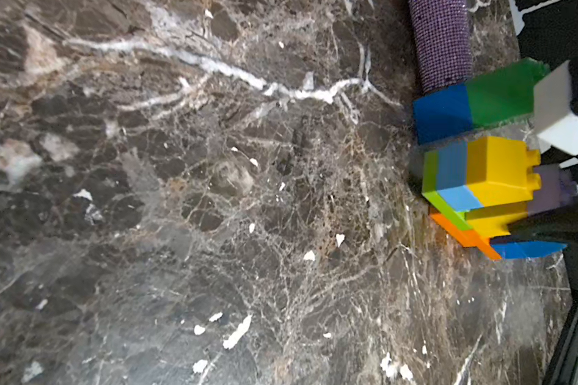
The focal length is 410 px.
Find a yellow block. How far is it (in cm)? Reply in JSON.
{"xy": [502, 179], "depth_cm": 25.3}
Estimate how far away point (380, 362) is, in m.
0.247
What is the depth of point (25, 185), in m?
0.128
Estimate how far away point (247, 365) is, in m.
0.179
